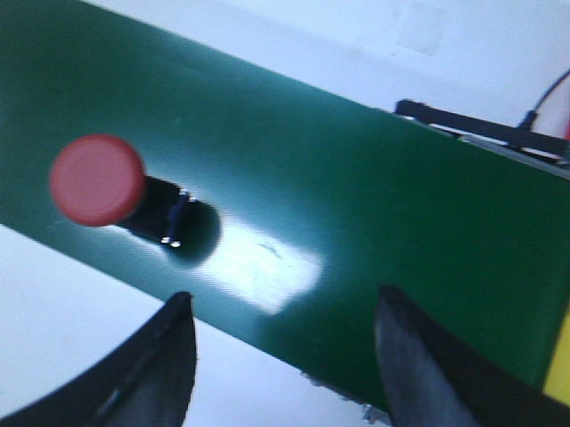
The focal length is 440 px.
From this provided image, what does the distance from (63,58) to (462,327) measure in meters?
0.273

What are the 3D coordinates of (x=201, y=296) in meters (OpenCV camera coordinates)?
(-0.043, 0.050, 0.233)

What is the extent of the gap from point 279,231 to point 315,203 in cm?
2.5

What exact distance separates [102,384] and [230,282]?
162 mm

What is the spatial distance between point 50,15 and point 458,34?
0.929 feet

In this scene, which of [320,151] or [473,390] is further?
[320,151]

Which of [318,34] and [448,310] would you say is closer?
[448,310]

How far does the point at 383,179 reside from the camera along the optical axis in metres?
0.240

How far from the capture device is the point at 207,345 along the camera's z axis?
0.973 feet

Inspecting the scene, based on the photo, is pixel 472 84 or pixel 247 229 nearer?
pixel 247 229

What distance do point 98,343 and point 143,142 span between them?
0.147m

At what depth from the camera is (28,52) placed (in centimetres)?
27.2

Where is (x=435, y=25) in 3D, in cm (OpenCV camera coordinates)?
(11.7, -13.5, 33.5)

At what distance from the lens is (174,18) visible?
348 mm

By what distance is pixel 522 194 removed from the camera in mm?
234

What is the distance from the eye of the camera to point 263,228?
239 millimetres

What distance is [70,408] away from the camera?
2.58 inches

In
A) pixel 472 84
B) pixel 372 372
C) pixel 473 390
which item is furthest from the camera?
pixel 472 84

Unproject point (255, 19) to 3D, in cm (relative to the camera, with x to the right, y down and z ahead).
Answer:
(-2.1, -14.4, 34.5)

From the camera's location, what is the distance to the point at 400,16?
13.34 inches

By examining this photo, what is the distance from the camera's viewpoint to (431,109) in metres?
0.272

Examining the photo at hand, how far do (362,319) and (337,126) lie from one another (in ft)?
0.348

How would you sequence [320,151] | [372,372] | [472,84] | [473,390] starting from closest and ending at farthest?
[473,390], [372,372], [320,151], [472,84]
